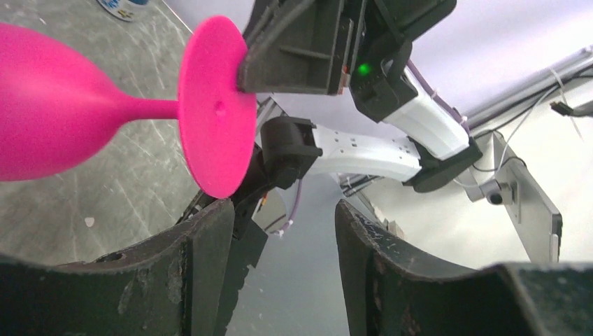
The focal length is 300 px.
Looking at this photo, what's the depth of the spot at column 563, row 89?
21.6 inches
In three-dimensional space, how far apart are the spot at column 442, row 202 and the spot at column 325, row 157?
30.0 inches
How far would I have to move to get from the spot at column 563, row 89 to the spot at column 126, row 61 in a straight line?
29.5 inches
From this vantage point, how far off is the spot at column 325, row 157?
16.3 inches
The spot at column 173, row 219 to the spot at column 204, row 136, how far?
11.7 inches
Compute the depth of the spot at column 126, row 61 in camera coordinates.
17.2 inches
